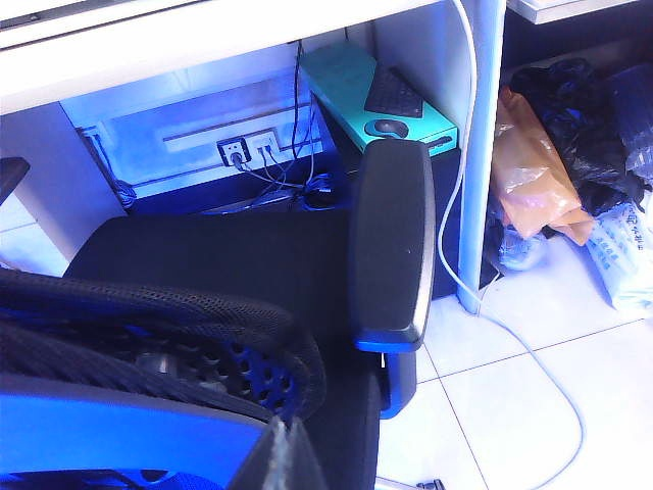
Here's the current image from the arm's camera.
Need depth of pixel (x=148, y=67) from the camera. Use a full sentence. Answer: From where the picture was taken, pixel (x=148, y=67) is about 56.8 cm away.
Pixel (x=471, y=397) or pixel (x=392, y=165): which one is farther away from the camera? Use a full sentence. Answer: From the camera's viewpoint, the farther of pixel (x=471, y=397) and pixel (x=392, y=165) is pixel (x=471, y=397).
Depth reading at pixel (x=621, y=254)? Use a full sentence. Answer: The depth of pixel (x=621, y=254) is 103.0 cm.
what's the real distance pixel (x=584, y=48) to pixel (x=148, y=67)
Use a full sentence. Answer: From pixel (x=584, y=48) to pixel (x=148, y=67) it is 113.1 cm.
